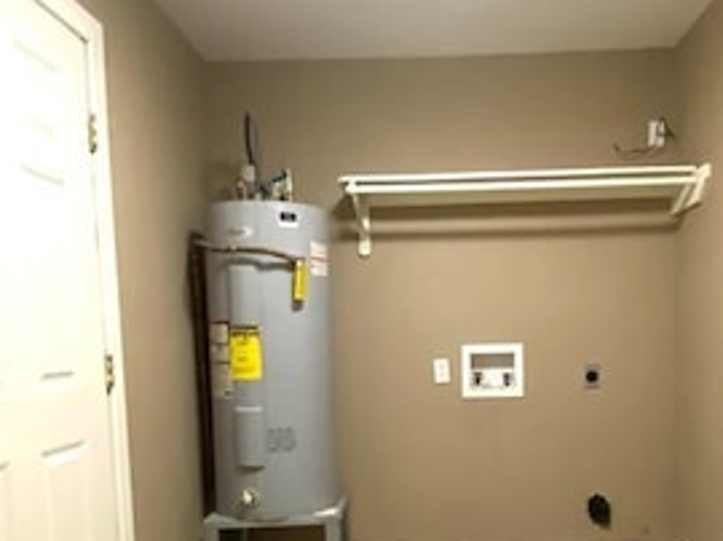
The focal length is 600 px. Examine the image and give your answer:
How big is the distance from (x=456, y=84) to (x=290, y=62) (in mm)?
769

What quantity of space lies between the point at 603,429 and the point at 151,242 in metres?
2.10

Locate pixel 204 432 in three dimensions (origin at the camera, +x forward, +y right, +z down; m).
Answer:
(2.72, -0.67, 0.76)

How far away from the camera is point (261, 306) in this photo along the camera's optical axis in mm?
2417

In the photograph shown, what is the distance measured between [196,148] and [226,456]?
1364 millimetres

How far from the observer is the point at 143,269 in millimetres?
2301

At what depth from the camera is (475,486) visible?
8.86ft

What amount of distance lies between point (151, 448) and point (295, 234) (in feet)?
3.16

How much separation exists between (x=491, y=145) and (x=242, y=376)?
1534mm

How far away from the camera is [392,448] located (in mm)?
2788

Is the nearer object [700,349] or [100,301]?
[100,301]

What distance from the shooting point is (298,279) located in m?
2.44

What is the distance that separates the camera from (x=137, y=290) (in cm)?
225

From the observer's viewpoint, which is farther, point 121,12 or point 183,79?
point 183,79

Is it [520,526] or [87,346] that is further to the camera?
[520,526]

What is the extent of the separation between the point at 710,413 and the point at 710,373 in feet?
0.55

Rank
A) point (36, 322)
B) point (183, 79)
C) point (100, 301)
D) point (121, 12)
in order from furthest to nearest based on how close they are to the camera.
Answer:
1. point (183, 79)
2. point (121, 12)
3. point (100, 301)
4. point (36, 322)

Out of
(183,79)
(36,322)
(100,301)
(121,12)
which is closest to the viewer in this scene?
(36,322)

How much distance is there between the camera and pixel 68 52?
1.97 meters

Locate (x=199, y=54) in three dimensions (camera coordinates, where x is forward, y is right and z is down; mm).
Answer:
(3062, -672, -896)

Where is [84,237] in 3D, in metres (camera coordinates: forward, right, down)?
(1.94, -0.78, -0.06)

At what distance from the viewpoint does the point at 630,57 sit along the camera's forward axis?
2847mm

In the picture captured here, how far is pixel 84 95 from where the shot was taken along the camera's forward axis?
204 cm
